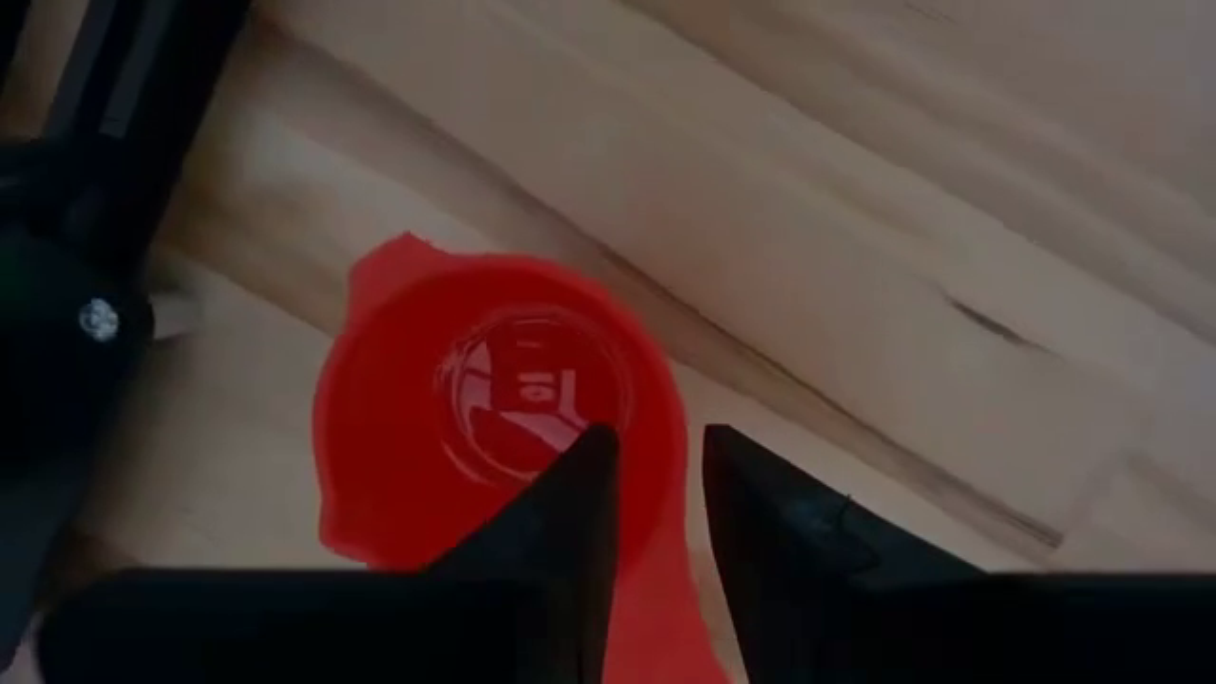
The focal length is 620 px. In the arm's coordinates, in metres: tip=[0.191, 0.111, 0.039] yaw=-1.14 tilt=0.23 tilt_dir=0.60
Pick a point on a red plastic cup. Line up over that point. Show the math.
Red plastic cup: at (491, 354)
Where the gripper would land: (662, 409)
Gap right in the image ≈ -0.042 m
Gap up in the image ≈ 0.013 m
Image right, in the arm's axes = (cos(yaw), sin(yaw)) = (cos(-1.14), sin(-1.14)) = (0.418, -0.909)
Image up, in the arm's axes = (-sin(yaw), cos(yaw)) = (0.909, 0.418)
Move = gap right · image right + gap up · image up = -0.042 · (0.418, -0.909) + 0.013 · (0.909, 0.418) = (-0.006, 0.044) m
Target = tip + move = (0.191, 0.111) + (-0.006, 0.044) = (0.185, 0.155) m
Length of the move = √((-0.006)² + 0.044²) = 0.044 m
Lined up to begin with (within 0.02 m)? 0.044 ≥ 0.02, so no
